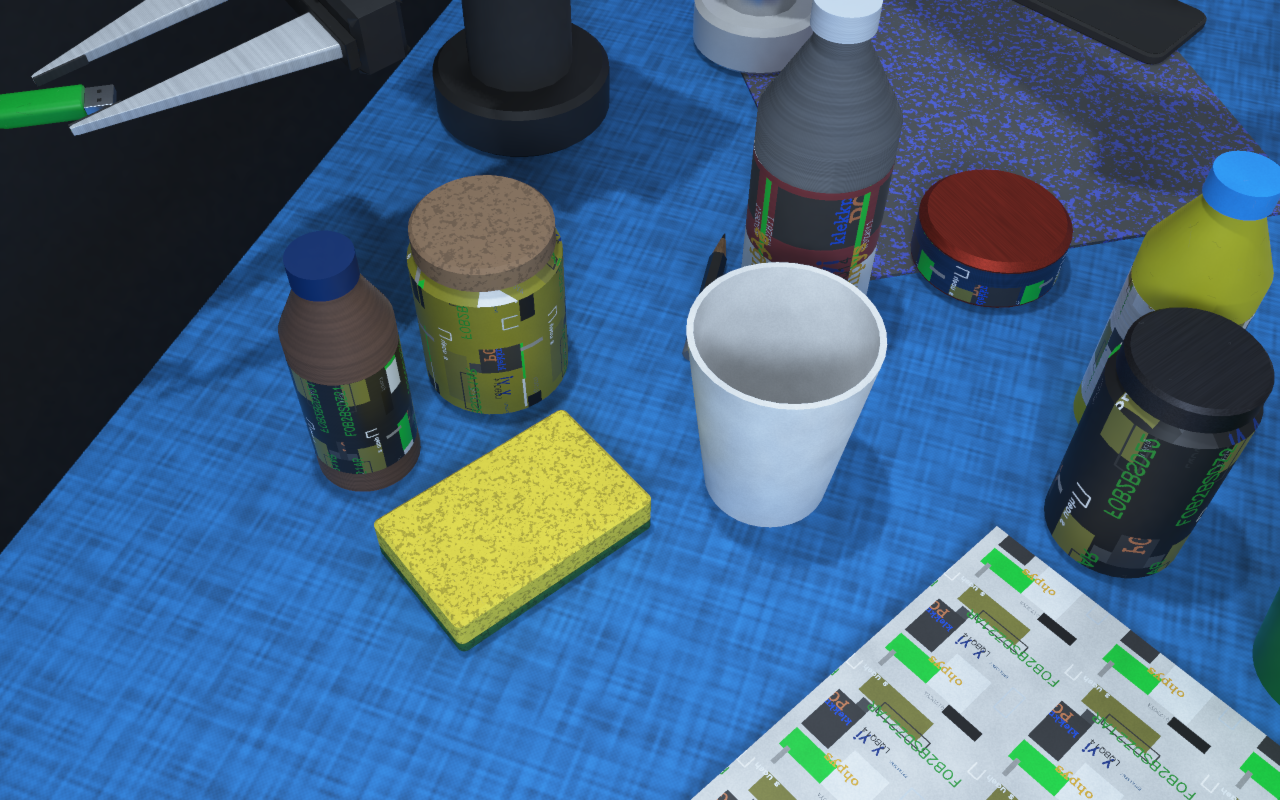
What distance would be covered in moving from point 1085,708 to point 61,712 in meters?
0.441

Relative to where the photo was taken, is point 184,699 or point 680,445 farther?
point 680,445

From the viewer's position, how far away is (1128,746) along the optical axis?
52.1cm

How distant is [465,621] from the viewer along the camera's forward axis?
0.542 m

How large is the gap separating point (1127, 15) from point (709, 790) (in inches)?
25.17

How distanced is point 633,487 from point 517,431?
83mm

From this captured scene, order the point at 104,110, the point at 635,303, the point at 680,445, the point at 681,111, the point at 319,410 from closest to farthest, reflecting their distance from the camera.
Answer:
the point at 104,110 → the point at 319,410 → the point at 680,445 → the point at 635,303 → the point at 681,111

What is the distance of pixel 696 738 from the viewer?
0.533 metres

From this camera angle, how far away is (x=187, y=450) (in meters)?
0.629

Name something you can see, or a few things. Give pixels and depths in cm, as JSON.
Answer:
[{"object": "cup", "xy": [784, 360], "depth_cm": 60.4}, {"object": "can", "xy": [991, 238], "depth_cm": 68.0}]

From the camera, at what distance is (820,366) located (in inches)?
23.44

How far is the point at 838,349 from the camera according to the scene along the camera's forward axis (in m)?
0.581

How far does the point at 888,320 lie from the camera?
69.2 centimetres

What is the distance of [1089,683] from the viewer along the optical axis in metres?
0.539

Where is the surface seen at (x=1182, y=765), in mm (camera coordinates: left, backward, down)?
(-225, -516, 152)

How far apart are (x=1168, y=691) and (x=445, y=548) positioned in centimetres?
32.3

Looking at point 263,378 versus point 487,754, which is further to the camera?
point 263,378

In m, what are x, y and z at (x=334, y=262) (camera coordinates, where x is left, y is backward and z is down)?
(0.128, -0.523, -0.058)
